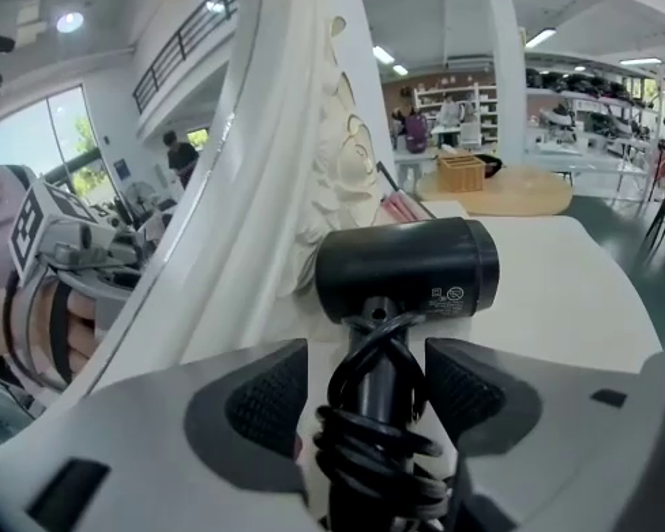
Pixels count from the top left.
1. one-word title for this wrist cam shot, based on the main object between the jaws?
Hairdryer
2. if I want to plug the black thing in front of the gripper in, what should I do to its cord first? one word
Unwind
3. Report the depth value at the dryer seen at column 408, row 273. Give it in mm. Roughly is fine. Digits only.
126
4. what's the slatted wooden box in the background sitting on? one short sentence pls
It's sitting on a round wooden-looking table.
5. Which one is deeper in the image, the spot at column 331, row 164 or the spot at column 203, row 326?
spot at column 331, row 164
